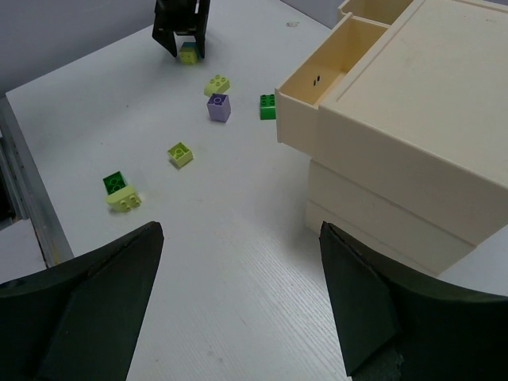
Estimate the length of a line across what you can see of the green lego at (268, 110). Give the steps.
Real size ≈ 4.9 cm
Endpoints: (268, 94), (268, 119)
Size in the image = 119 − 94 = 25 px
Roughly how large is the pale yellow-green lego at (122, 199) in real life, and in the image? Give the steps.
Real size ≈ 4.4 cm
Endpoints: (111, 206), (136, 193)
Size in the image = √((136 − 111)² + (206 − 193)²) = 28 px
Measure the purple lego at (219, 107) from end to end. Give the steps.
Real size ≈ 5.0 cm
Endpoints: (219, 94), (219, 121)
Size in the image = 121 − 94 = 27 px
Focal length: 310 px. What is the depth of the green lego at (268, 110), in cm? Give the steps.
Depth = focal length × real size / size in the image = 310 × 4.9 / 25 = 60.8 cm
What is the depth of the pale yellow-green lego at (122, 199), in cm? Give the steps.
Depth = focal length × real size / size in the image = 310 × 4.4 / 28 = 48.7 cm
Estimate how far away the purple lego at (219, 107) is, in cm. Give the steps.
Depth = focal length × real size / size in the image = 310 × 5.0 / 27 = 57.4 cm
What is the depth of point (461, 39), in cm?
30.1
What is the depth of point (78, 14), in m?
0.737
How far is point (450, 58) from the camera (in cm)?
28.9
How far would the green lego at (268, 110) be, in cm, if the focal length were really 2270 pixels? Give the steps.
Depth = focal length × real size / size in the image = 2270 × 4.9 / 25 = 444.9 cm
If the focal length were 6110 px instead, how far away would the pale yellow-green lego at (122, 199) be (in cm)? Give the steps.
Depth = focal length × real size / size in the image = 6110 × 4.4 / 28 = 960.1 cm
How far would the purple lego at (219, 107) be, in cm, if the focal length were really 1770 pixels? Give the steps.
Depth = focal length × real size / size in the image = 1770 × 5.0 / 27 = 327.8 cm
